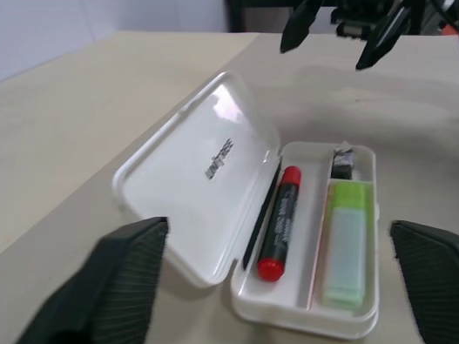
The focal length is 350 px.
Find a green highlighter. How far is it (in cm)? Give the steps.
Pixel: (346, 255)
Edges: (327, 243), (366, 246)
Size in the image = √((366 − 327)² + (246 − 243)²) = 39 px
Physical size ≈ 2.5 cm
Depth = focal length × physical size / size in the image = 350 × 2.5 / 39 = 22.4 cm
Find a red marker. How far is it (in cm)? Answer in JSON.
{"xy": [272, 259], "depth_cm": 21.2}
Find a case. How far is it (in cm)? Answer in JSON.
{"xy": [204, 172], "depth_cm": 23.2}
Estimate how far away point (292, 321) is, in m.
0.191
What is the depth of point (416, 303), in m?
0.088
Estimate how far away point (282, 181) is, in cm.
27.9
